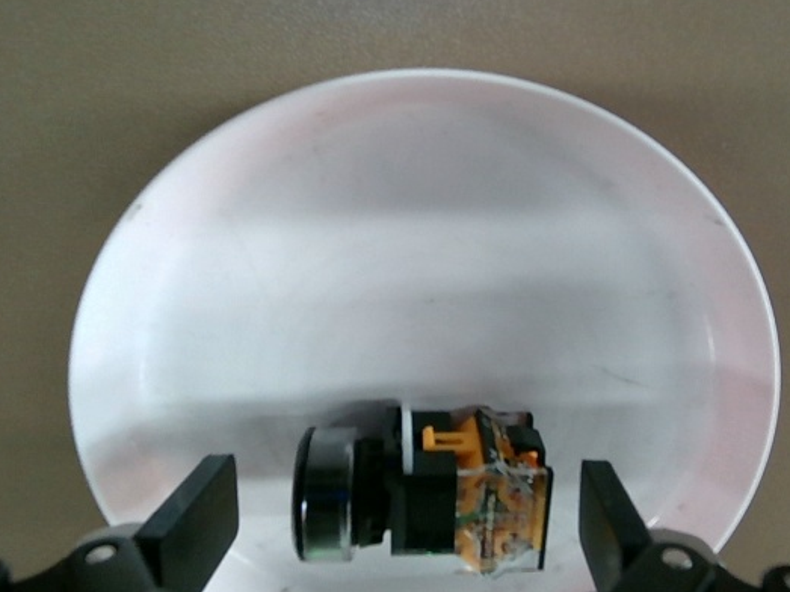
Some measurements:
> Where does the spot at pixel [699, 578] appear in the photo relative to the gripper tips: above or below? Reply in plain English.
The spot at pixel [699, 578] appears below the gripper tips in the photo.
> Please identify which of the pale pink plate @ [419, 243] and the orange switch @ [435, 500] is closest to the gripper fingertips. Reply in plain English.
The orange switch is closer.
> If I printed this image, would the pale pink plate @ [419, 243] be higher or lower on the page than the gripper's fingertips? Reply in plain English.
The pale pink plate @ [419, 243] is higher in the image.
